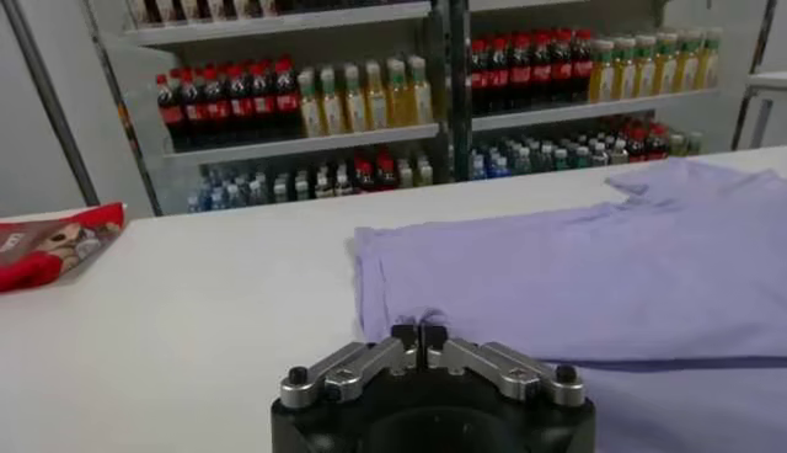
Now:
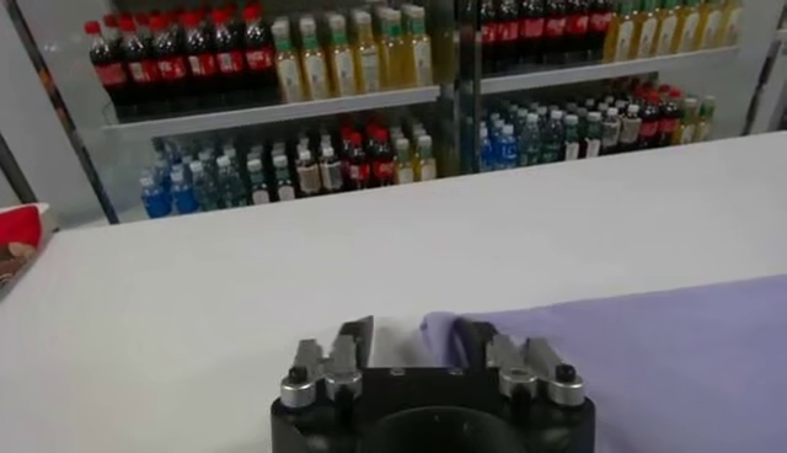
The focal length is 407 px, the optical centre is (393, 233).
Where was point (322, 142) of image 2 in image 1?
[338, 170]
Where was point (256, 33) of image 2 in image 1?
[285, 82]
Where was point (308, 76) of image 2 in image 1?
[326, 116]
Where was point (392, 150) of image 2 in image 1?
[398, 178]
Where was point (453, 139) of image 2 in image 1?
[449, 169]
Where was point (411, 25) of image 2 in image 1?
[413, 73]
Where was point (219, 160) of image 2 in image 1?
[251, 184]
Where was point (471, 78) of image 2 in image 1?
[463, 117]
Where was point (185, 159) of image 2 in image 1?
[224, 183]
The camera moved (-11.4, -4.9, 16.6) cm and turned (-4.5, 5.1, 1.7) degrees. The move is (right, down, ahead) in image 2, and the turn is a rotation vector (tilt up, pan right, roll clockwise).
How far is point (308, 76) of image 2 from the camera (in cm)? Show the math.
In image 1: (326, 116)
Lens distortion: small
Corrected for the turn = (326, 116) rotated by (4.5, -5.1, -1.7) degrees = (282, 81)
Parallax in x = 282 - 308 = -26 px
Pixels from centre = 282 - 393 = -111 px
Depth = (focal length · move right - pixels from centre · move ahead) / parallax = (407 · (-11.4) - (-111) · 16.6) / (-26) = (-4639.8 - (-1842.6)) / (-26) = -2797.2 / (-26) = 107.6 cm
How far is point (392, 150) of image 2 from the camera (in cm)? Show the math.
In image 1: (398, 178)
Lens distortion: small
Corrected for the turn = (398, 178) rotated by (4.5, -5.1, -1.7) degrees = (359, 145)
Parallax in x = 359 - 392 = -33 px
Pixels from centre = 359 - 393 = -34 px
Depth = (focal length · move right - pixels from centre · move ahead) / parallax = (407 · (-11.4) - (-34) · 16.6) / (-33) = (-4639.8 - (-564.4)) / (-33) = -4075.4 / (-33) = 123.5 cm
